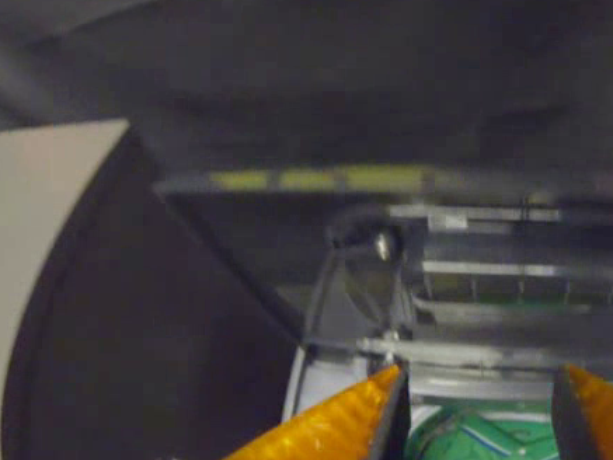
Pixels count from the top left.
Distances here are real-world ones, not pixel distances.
How far off is point (x=268, y=108) from point (x=226, y=131)? Tell me briefly.
roughly 114 mm
How far off is point (x=526, y=146) from point (x=128, y=351)? Tell me briefly.
roughly 652 mm
How far off is point (x=296, y=157) from point (x=129, y=226)? Tell me briefly.
roughly 569 mm
Determine whether point (x=268, y=108) is positioned at a distance of less than 390 mm from the camera. Yes or no?
no
i need the depth for point (x=198, y=369)
Tell me briefly.
314 mm, roughly.
Would point (x=129, y=226) be farther from the viewpoint than point (x=526, y=146)? Yes or no?
no
Taking point (x=128, y=351) as the reference, how far behind it is point (x=226, y=131) in depth? Tell me briefly.
515 mm more distance.
